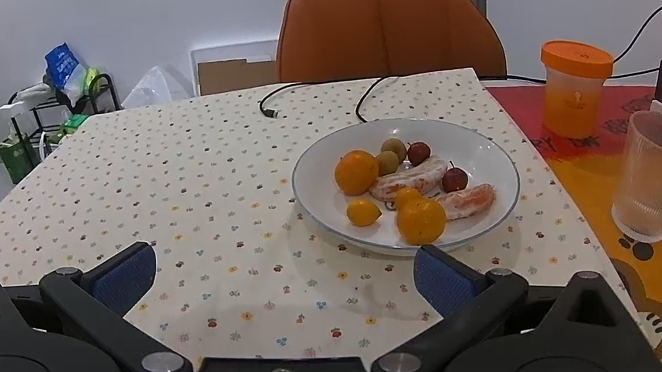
Turn the photo upside down with a half-turn. Is the orange-lidded jar then to the right or left of the large orange at (356,171)? left
Horizontally speaking, is the orange-lidded jar between the large orange at (356,171) and the right edge of the image? yes
Drag the white plate at (474,152) horizontally toward the nearest side edge of the frame. Which of its sides is at the back, right or left? left
